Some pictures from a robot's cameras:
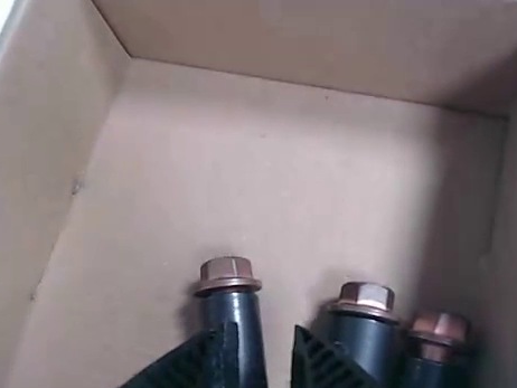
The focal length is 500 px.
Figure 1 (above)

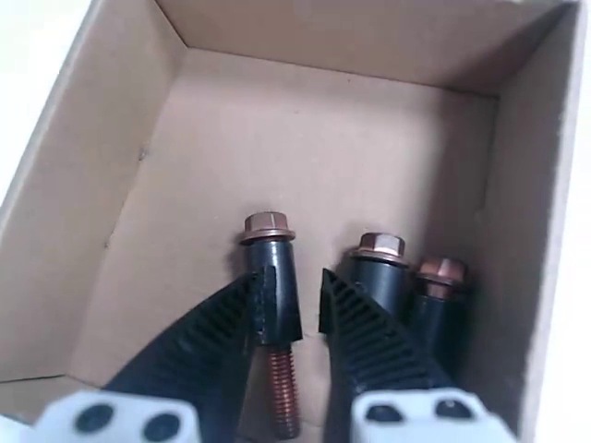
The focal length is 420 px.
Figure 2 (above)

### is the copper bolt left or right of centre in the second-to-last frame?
right

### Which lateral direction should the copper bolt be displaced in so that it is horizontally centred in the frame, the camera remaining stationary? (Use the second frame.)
left

